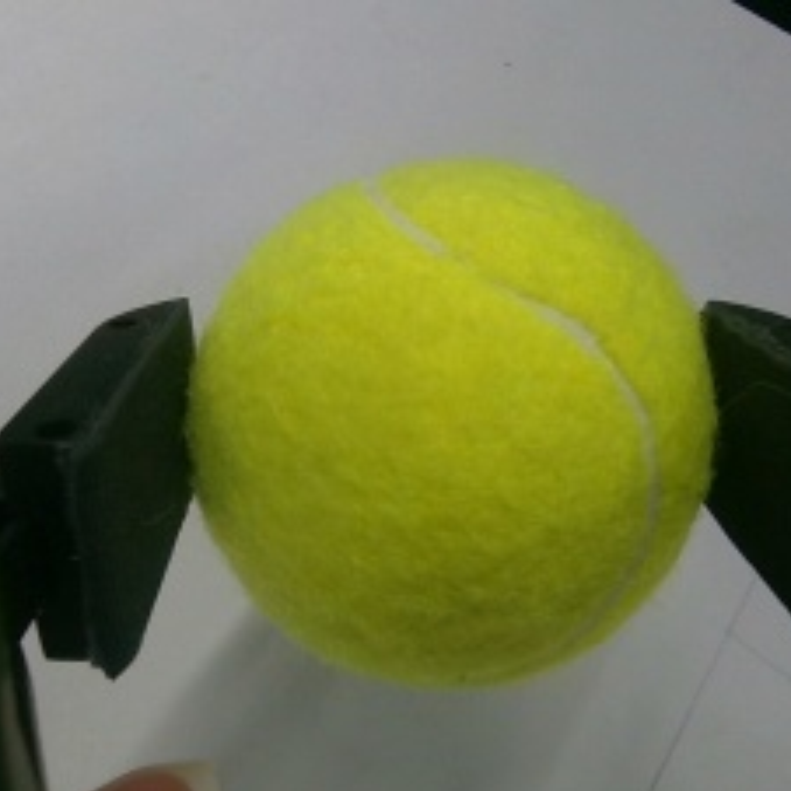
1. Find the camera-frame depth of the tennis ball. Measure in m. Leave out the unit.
0.081
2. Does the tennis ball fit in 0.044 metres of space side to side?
No.
